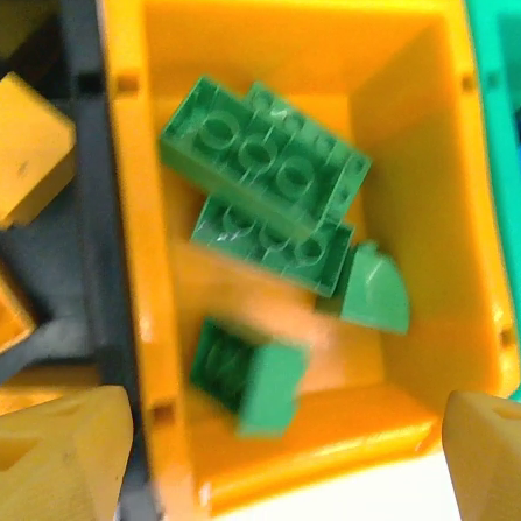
Suppose I mirror this picture across its horizontal axis. Would the yellow-orange bin at column 420, row 101 then appear on the left or right?
=> right
Once the photo is flipped top to bottom, which side of the frame holds the yellow-orange bin at column 420, row 101, right or left?
=> right
